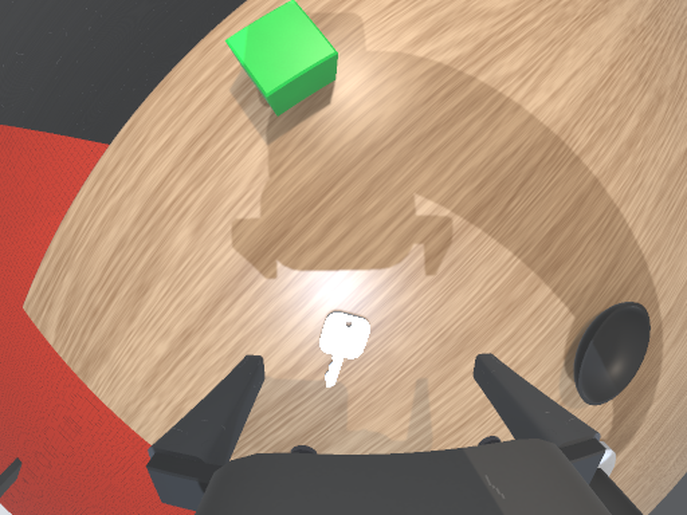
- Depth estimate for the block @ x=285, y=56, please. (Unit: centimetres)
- about 13.1 centimetres
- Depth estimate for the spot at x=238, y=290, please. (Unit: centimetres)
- about 18.8 centimetres
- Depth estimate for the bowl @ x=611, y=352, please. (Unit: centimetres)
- about 21.0 centimetres
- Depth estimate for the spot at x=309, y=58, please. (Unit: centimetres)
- about 13.1 centimetres
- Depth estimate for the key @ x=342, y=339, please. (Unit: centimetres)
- about 19.3 centimetres
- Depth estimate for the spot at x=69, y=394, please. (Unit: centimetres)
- about 119.0 centimetres
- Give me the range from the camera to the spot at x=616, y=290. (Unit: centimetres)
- about 20.4 centimetres
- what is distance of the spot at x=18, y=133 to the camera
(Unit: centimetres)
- about 95.4 centimetres
